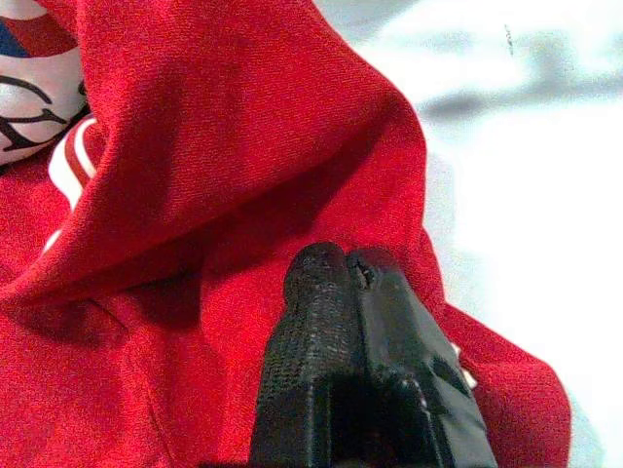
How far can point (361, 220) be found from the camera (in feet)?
0.346

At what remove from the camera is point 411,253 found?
99mm

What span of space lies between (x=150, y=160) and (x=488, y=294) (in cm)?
10.1

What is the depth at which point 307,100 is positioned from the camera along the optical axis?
0.088 metres

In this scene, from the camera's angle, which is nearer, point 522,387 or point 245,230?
point 522,387

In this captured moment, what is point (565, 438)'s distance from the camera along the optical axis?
0.264 ft

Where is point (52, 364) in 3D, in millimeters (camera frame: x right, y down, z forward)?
(-73, 36, 108)

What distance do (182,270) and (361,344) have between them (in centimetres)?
6.8

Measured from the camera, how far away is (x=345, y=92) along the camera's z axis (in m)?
0.089

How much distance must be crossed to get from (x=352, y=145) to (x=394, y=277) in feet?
0.132

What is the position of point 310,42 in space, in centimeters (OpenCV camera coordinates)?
(-0.1, -4.2, 8.7)

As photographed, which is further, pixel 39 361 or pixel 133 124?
pixel 39 361

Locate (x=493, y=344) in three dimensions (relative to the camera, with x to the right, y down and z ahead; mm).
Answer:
(43, 27, 95)

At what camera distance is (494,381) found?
0.080 m

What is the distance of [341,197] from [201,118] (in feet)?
0.137

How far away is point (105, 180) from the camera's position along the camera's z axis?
0.258 ft

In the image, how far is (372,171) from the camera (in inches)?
4.10

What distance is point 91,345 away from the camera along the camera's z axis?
0.111m

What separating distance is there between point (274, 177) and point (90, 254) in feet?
0.144

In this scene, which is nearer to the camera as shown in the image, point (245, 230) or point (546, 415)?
point (546, 415)
